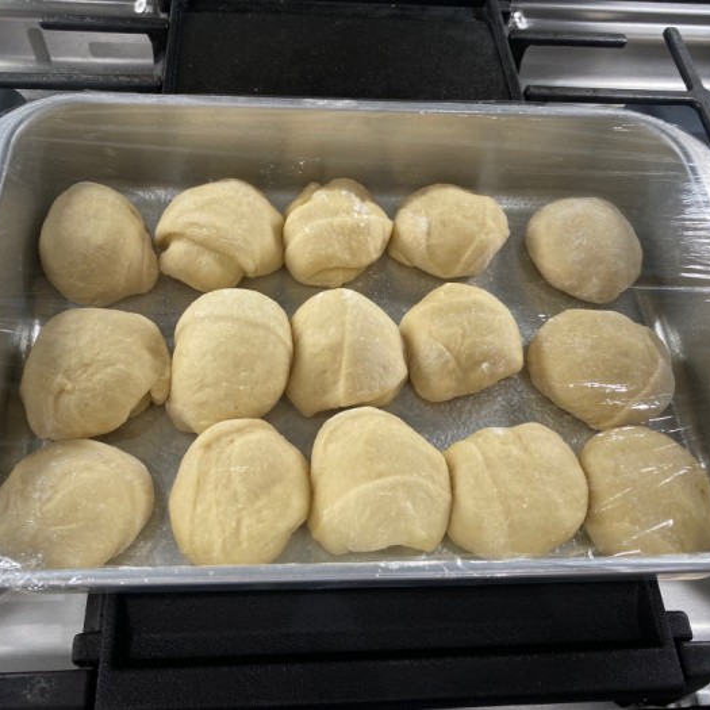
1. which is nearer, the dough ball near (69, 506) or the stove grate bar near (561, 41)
The dough ball is nearer.
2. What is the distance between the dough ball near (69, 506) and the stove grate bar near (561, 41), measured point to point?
345mm or so.
